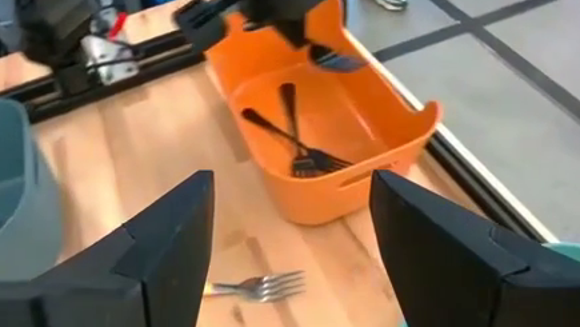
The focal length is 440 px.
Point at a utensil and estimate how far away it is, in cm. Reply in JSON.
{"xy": [266, 288], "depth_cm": 42.6}
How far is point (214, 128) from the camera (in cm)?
57.3
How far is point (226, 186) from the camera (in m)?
0.511
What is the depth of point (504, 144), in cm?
151.6
